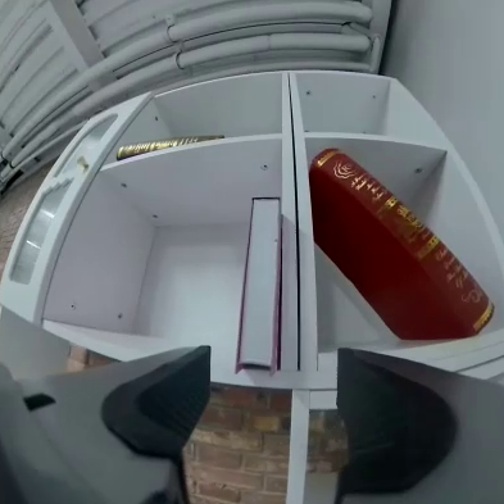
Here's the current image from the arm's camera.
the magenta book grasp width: 30 mm
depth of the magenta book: 160 mm
